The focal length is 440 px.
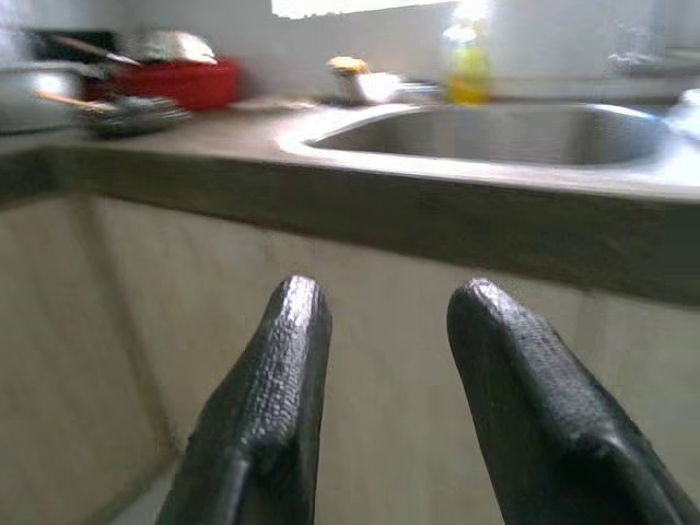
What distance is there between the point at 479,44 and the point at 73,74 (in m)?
0.83

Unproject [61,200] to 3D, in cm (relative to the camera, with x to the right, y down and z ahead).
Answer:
(-54.7, -11.0, 84.1)

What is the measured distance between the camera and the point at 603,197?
323 millimetres

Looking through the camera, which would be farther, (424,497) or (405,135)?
(405,135)

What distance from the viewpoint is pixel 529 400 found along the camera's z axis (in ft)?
0.21

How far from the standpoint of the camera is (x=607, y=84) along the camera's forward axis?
771mm

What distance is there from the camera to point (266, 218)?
0.53 metres

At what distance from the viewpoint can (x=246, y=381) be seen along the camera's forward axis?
0.212ft

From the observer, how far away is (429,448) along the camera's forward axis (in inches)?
22.72

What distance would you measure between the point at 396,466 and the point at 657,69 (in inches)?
26.88

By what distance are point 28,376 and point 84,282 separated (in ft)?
0.65

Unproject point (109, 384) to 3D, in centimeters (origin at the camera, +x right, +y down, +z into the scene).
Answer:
(-51.3, 26.8, 94.8)

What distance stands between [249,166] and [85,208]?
528 mm

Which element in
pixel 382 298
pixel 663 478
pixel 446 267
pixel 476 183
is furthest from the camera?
pixel 382 298

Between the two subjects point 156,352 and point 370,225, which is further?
point 156,352

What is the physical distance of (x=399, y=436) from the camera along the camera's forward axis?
1.975ft

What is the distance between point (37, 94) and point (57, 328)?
0.47 meters

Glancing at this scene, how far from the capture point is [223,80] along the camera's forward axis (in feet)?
3.42

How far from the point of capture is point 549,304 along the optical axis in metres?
0.40

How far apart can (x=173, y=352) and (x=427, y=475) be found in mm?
561

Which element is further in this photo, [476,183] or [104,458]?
[104,458]

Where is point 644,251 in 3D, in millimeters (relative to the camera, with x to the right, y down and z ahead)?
(214, -6, 323)

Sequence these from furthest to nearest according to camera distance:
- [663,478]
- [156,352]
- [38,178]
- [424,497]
1. [156,352]
2. [38,178]
3. [424,497]
4. [663,478]
